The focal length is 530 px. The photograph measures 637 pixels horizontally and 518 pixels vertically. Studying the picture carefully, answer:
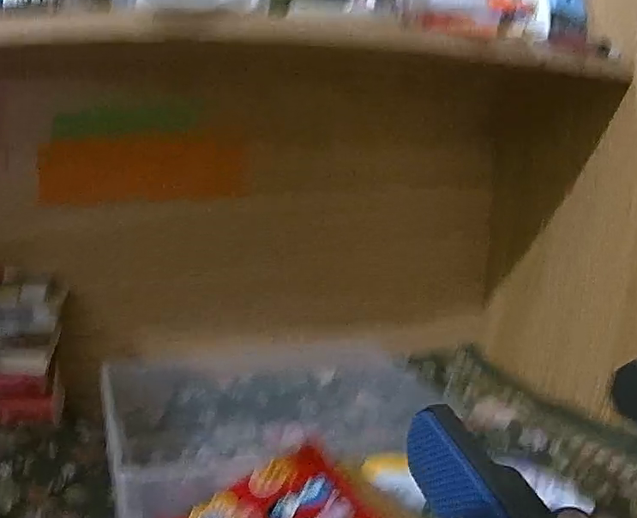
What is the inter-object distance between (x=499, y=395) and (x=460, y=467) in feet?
1.682

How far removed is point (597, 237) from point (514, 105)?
19.0 centimetres

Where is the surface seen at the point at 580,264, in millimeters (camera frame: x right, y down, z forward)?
(280, 6, 509)

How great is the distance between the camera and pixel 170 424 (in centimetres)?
45.2

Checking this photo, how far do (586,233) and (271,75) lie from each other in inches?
14.18

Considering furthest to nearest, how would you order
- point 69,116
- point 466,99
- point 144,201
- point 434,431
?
point 466,99
point 144,201
point 69,116
point 434,431

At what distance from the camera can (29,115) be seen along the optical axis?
0.429 m

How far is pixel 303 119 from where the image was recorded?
1.744 feet

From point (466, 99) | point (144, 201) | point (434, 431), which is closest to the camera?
point (434, 431)

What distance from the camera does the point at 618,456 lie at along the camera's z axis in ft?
1.401

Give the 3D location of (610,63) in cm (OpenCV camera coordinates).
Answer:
(27.3, -16.7, 39.9)

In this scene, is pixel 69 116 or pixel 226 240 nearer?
pixel 69 116

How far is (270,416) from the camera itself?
516 millimetres

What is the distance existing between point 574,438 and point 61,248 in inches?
21.55

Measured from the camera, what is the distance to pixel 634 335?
44.2 cm

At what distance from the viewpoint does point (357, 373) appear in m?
0.523

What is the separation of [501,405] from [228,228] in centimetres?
34.9

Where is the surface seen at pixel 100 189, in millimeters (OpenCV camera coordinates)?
(-207, -67, 473)

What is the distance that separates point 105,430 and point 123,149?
26.7 cm

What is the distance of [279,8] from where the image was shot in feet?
0.987

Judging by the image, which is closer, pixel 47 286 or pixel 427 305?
pixel 47 286

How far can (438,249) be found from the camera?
24.80 inches
